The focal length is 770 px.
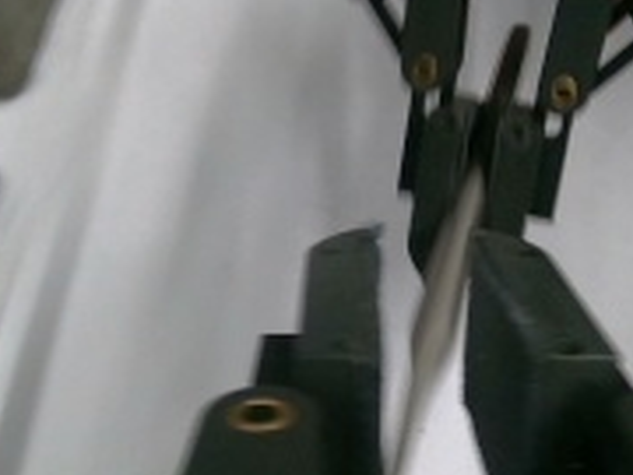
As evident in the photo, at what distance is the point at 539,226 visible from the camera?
0.224 m

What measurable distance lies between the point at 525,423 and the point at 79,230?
0.184 m

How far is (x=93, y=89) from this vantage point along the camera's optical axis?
257mm

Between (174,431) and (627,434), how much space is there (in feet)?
0.506

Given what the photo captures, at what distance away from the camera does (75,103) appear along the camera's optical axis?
0.255 meters

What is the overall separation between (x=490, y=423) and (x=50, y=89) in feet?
0.714

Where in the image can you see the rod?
(437,318)

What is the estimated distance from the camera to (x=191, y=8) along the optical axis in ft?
0.898

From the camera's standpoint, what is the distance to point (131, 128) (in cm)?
24.9

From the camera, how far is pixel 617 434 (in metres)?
0.065

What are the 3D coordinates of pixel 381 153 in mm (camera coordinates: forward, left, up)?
(240, -21, 26)

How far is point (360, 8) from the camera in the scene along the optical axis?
27.0 centimetres

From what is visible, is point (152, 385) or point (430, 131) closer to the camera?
point (430, 131)

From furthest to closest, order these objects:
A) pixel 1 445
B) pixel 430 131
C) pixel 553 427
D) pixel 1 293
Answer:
pixel 1 293
pixel 1 445
pixel 430 131
pixel 553 427

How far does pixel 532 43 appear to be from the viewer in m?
0.256

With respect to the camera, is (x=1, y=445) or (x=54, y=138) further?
(x=54, y=138)

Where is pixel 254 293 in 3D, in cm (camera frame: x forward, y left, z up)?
(21.8, 1.7, -1.6)

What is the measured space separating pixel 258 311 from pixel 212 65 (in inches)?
3.64
